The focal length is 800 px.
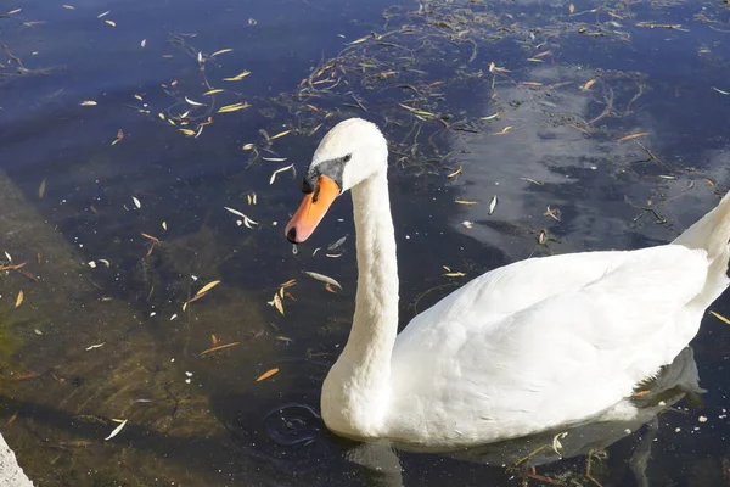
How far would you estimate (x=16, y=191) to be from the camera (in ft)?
23.7

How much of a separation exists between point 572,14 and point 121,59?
5386 mm

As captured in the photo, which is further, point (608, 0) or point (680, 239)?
point (608, 0)

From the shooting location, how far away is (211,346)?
560 centimetres

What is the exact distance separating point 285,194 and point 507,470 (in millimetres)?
3340

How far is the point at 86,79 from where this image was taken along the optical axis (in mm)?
8766

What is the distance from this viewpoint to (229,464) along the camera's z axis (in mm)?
4688

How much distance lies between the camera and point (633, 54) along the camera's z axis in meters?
8.80

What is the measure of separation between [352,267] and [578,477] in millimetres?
2395

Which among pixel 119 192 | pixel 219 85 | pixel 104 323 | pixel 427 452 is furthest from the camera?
pixel 219 85

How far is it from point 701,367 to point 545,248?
150 cm

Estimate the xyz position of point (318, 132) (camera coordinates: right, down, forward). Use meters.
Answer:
(-0.46, -1.08, 7.73)

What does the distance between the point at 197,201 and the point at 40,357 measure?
2.02 metres

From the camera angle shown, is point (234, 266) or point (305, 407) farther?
point (234, 266)

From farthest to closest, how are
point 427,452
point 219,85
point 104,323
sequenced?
point 219,85, point 104,323, point 427,452

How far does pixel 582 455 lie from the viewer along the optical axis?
465 centimetres

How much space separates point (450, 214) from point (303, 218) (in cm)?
317

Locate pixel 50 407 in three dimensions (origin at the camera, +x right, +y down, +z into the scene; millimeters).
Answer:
(-2032, 1057, 5141)

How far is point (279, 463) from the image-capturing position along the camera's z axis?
466 centimetres

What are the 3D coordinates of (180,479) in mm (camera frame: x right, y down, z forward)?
(-1074, 1372, 4637)

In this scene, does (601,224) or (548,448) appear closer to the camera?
(548,448)

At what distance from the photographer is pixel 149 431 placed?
4961 millimetres

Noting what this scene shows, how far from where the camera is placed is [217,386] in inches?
207
